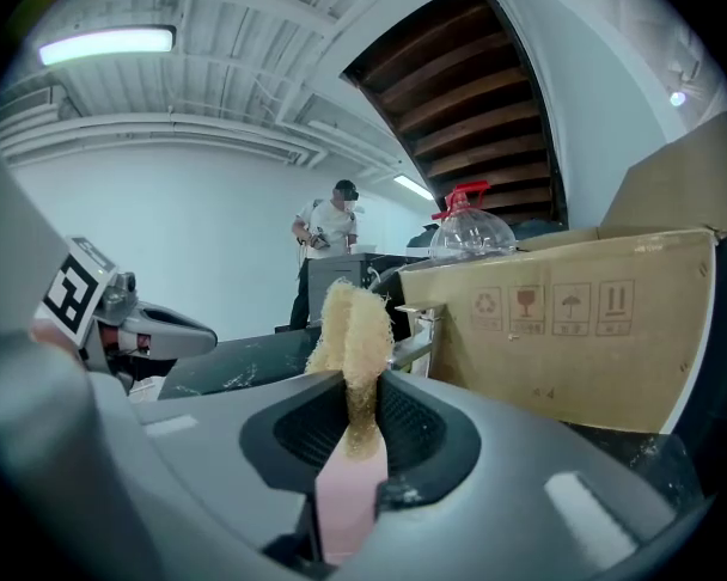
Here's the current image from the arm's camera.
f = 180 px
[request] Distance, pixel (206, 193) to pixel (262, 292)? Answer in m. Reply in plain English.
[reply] Approximately 1.27 meters.
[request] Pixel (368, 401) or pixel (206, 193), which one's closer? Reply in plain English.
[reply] Pixel (368, 401), it seems.
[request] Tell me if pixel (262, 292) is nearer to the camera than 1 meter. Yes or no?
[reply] no
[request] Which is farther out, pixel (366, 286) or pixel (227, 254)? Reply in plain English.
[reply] Farther: pixel (227, 254)
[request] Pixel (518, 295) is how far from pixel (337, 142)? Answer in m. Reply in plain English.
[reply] Best guess: 2.37 meters.
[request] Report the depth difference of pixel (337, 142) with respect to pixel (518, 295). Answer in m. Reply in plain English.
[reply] About 1.53 meters.
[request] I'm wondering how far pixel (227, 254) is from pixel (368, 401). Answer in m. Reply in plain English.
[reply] approx 2.14 meters
